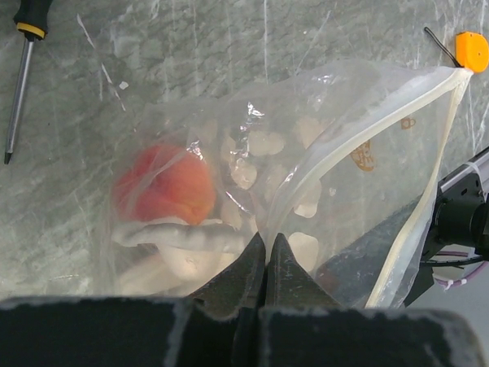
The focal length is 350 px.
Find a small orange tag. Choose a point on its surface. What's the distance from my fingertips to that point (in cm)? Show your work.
Where the fingertips would meet: pixel (272, 238), depth ≈ 14.9 cm
Small orange tag: pixel (471, 50), depth ≈ 51.2 cm
Ahead = object depth - fingertip depth = 51.2 - 14.9 = 36.3 cm
Right of the fingertips ≈ 27.7 cm
Down from the fingertips ≈ -23.3 cm
Distance = sqrt(ahead^2 + right^2 + down^2) = sqrt(36.3^2 + 27.7^2 + (-23.3)^2) = 51.3 cm
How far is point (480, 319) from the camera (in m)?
0.588
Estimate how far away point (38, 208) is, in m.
0.276
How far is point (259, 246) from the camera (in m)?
0.122
